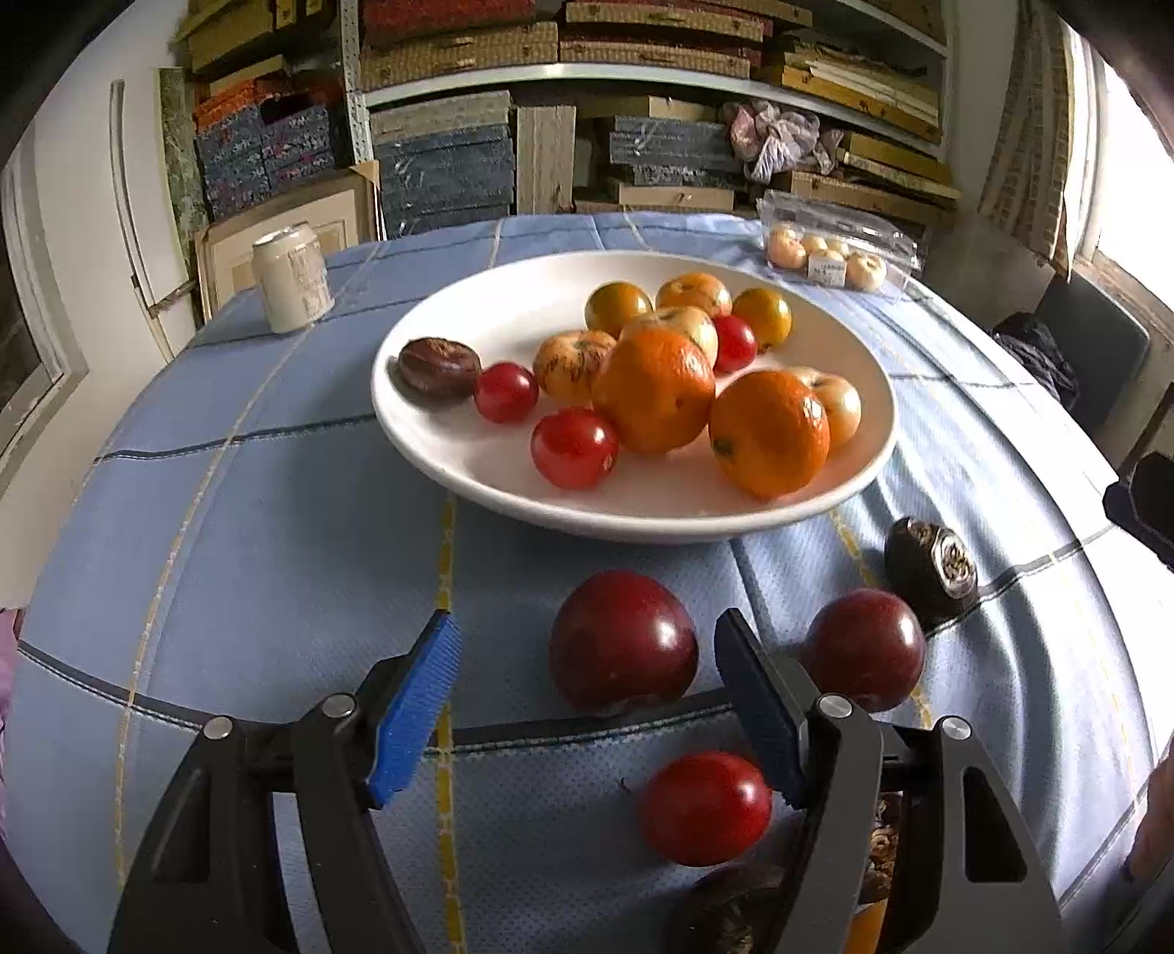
From the camera's view, which side of the tin can near (287, 256) faces away from the dark fruit near (621, 637), left or right, so a sideways reach there won't hit the dark fruit near (621, 637)?
1: left 2: right
1: left
Relative to the dark fruit near (621, 637), does the tin can near (287, 256) belong to the background or the foreground of the shot?
1: the foreground 2: the background
2: the background
Would a gripper nudging the tin can near (287, 256) straight to the image's vertical midline push it right or left?
1: left 2: right
2: right
